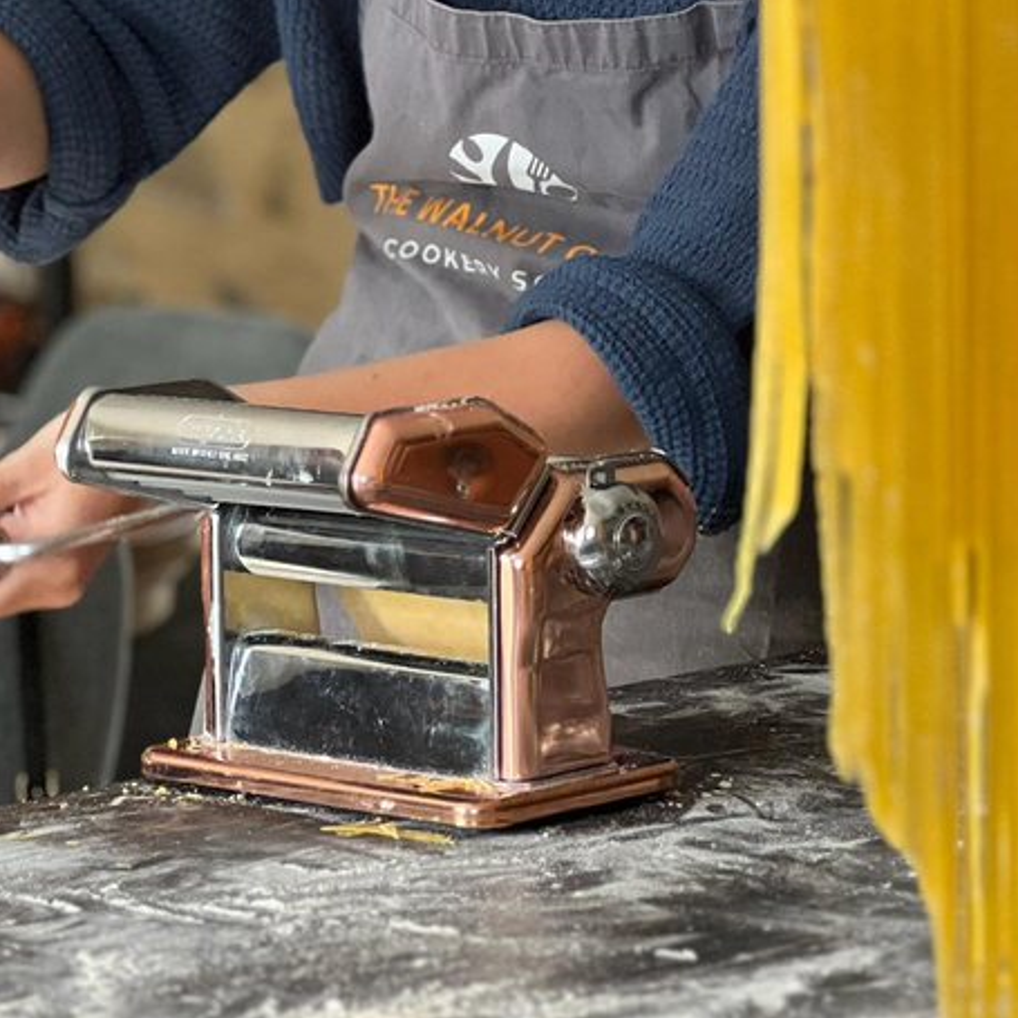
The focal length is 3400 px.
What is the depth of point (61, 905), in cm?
119.6
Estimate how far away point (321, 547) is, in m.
1.34
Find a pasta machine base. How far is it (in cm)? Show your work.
Location: (406, 784)
Edges: (142, 770), (670, 788)
Size in pixels = √((670 - 142)² + (788 - 770)²) = 528 px
Physical size ≈ 20.4 cm
Distance from the camera = focal length × physical size / size in pixels = 3400 × 20.4 / 528 = 131.4 cm
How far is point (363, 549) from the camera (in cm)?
132.9
